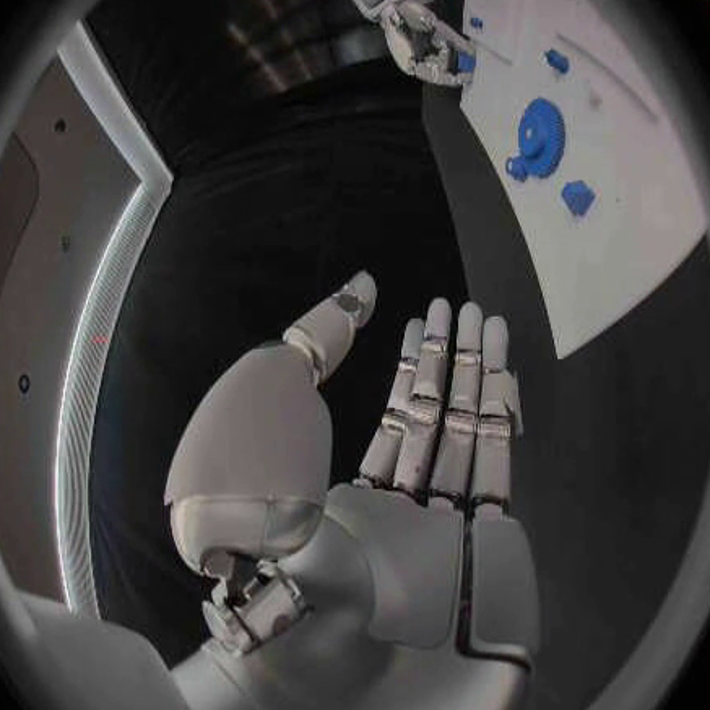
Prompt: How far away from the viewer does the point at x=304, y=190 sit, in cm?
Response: It's 94.3 cm away.

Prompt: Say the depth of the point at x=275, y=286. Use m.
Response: I'd say 0.795 m.

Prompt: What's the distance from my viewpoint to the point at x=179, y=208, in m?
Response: 1.085 m, roughly.

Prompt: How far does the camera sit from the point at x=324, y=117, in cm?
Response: I'd say 114.7 cm.

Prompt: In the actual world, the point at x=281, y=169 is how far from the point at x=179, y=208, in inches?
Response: It's about 30.1 in.

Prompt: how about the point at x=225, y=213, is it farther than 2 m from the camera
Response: no

